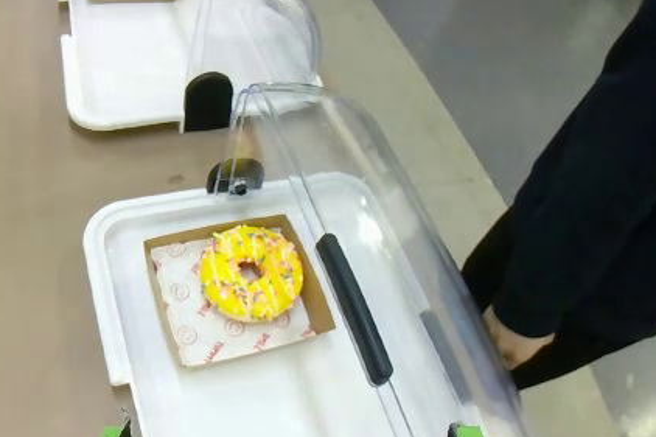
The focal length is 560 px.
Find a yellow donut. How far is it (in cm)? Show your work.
Position in the image: (258, 300)
Opposite edges: (199, 273), (302, 273)
Size in the image = 302 - 199 = 103 px
True size ~ 9.2 cm
Distance = focal length * true size / size in the image = 560 * 9.2 / 103 = 50.0 cm
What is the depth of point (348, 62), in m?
2.192
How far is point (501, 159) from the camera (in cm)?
209.3
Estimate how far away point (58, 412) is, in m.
0.438
